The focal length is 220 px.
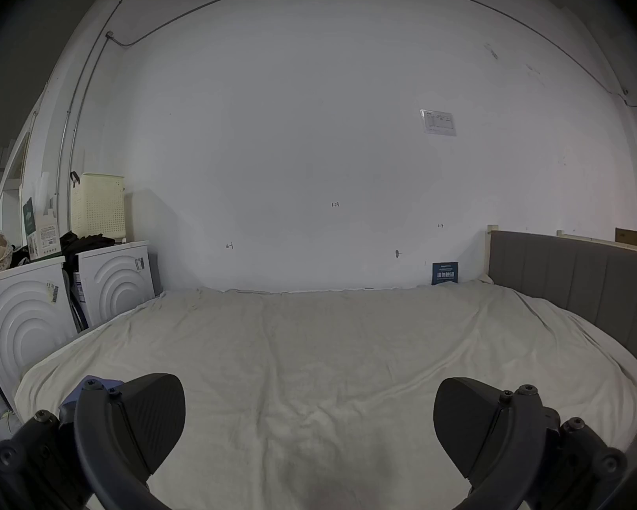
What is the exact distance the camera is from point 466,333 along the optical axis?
0.566 metres

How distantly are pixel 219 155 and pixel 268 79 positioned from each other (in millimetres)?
584

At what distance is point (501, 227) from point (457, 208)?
37.1 centimetres

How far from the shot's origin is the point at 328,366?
1.627ft

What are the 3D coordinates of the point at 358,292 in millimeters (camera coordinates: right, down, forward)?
(202, 185, 1097)

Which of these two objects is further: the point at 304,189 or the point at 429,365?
the point at 304,189

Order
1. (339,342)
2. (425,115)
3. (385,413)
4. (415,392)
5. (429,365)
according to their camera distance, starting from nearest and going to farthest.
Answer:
(385,413) < (415,392) < (429,365) < (339,342) < (425,115)

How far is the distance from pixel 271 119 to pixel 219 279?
3.384 ft

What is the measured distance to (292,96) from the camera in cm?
113.1

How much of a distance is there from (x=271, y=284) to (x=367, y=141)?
0.992 m

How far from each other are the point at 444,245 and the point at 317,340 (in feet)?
3.194

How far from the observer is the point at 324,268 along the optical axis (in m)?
1.249

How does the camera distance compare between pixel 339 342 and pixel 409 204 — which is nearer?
pixel 339 342

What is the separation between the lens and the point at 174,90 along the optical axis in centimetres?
116.1

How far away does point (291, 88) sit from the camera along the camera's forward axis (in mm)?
1122

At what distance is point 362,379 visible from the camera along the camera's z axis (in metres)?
0.443

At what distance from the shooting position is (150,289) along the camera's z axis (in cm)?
120.8

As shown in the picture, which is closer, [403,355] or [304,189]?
[403,355]

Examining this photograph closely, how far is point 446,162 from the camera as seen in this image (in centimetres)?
111.6

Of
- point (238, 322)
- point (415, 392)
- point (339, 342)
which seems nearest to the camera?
point (415, 392)

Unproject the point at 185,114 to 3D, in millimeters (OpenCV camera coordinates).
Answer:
(-913, -995, 1186)

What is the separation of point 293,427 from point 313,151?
123.1 centimetres

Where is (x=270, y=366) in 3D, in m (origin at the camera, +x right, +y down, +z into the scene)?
(-0.116, 0.273, 0.495)
